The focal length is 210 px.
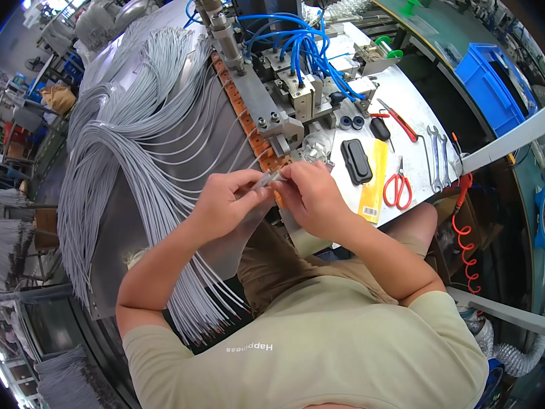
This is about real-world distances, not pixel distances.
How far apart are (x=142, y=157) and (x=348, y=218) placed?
15.04 inches

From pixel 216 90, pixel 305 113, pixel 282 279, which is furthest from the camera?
pixel 282 279

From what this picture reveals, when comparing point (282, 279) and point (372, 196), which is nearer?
point (372, 196)

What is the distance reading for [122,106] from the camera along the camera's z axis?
0.353 metres

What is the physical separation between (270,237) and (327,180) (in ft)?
1.134

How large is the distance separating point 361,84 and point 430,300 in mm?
443

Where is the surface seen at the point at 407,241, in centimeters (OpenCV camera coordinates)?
(40.6, 10.9, 53.1)

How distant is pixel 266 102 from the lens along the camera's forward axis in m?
0.295

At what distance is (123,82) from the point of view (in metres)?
0.514

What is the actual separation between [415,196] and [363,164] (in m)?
0.166

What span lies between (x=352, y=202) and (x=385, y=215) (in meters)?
0.089

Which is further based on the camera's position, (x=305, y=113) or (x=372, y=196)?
(x=372, y=196)

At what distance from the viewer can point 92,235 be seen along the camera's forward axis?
38.1 cm

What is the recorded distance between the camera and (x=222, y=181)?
25.3 cm

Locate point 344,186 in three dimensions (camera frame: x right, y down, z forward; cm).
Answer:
(16.7, -4.3, 46.8)

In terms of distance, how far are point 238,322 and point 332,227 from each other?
0.844ft

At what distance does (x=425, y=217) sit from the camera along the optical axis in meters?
0.525

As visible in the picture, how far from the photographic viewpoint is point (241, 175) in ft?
0.872

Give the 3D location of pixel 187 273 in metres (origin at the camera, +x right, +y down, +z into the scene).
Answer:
(-0.156, 0.126, 0.349)

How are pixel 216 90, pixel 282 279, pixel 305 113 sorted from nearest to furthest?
pixel 305 113
pixel 216 90
pixel 282 279

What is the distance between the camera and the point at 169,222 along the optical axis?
369 mm

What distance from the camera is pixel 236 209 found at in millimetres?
258
